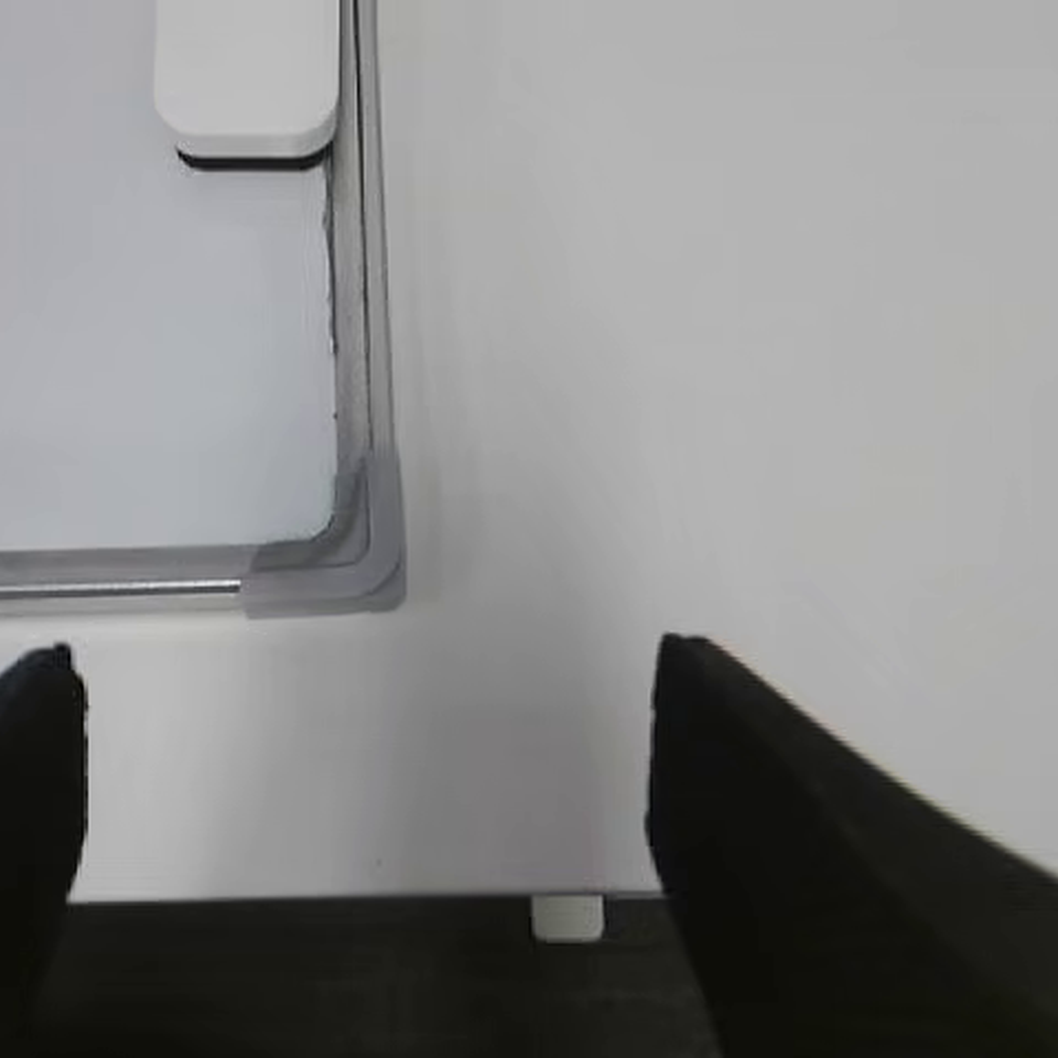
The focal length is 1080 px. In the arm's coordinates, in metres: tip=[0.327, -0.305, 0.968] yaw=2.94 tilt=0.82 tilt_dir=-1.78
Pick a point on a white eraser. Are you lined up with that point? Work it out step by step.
White eraser: pixel (245, 67)
Spot straight below the gripper: (349, 833)
Error right in the picture ~ -0.033 m
Error up in the picture ~ 0.242 m
Picture right, in the arm's axes = (cos(yaw), sin(yaw)) = (cos(2.94), sin(2.94)) = (-0.980, 0.200)
Picture up, in the arm's axes = (-sin(yaw), cos(yaw)) = (-0.200, -0.980)
Move = error right * picture right + error up * picture up = -0.033 * (-0.980, 0.200) + 0.242 * (-0.200, -0.980) = (-0.016, -0.244) m
Goal = tip + move = (0.327, -0.305) + (-0.016, -0.244) = (0.311, -0.549) m
Length of the move = sqrt((-0.016)**2 + (-0.244)**2) = 0.245 m
Lined up (within 0.02 m)? 0.245 >= 0.02, so no
